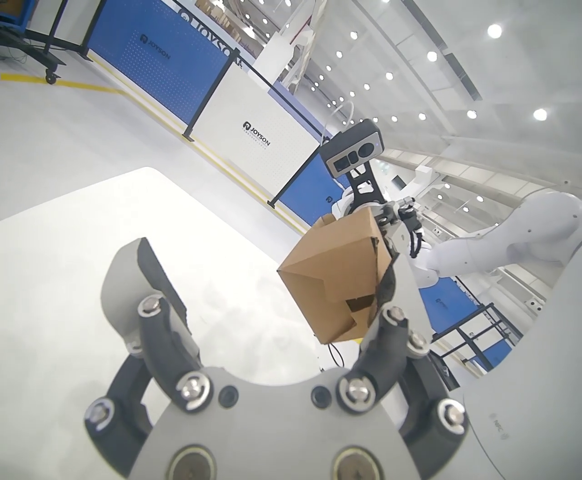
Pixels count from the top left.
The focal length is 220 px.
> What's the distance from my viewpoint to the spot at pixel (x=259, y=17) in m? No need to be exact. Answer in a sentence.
The spot at pixel (x=259, y=17) sits 4.2 metres from the camera.
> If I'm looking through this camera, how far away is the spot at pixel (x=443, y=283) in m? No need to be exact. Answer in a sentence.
In camera coordinates, the spot at pixel (x=443, y=283) has a depth of 3.5 metres.
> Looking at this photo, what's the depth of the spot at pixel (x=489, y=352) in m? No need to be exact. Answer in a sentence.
The distance from the camera to the spot at pixel (x=489, y=352) is 2.9 metres.
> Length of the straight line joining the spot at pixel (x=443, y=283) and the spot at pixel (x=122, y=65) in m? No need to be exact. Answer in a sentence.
From the spot at pixel (x=443, y=283) to the spot at pixel (x=122, y=65) it is 5.5 metres.
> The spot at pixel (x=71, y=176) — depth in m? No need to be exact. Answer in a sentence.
From the viewpoint of this photo, the spot at pixel (x=71, y=176) is 1.1 metres away.
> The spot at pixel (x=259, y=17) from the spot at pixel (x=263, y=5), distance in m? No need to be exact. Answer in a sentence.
A straight line from the spot at pixel (x=259, y=17) to the spot at pixel (x=263, y=5) would be 0.2 metres long.
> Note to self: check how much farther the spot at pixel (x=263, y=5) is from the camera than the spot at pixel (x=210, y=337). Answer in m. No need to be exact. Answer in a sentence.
The extra depth of the spot at pixel (x=263, y=5) over the spot at pixel (x=210, y=337) is 3.7 metres.
